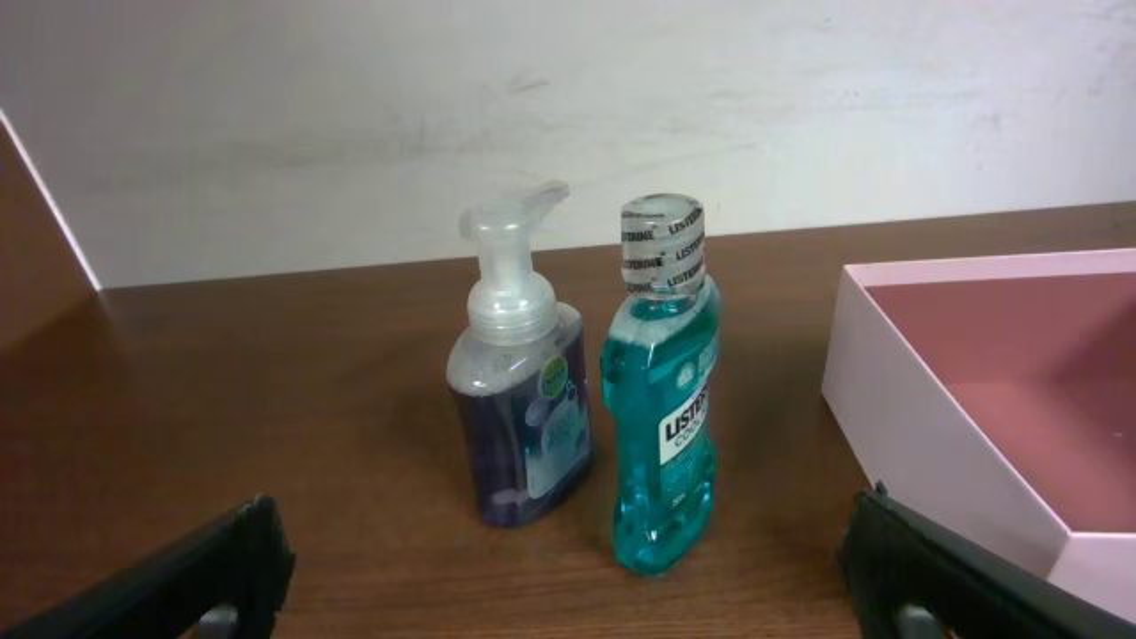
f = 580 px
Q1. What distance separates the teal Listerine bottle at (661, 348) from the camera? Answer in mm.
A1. about 212 mm

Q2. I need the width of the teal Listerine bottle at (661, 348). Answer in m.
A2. about 0.044 m

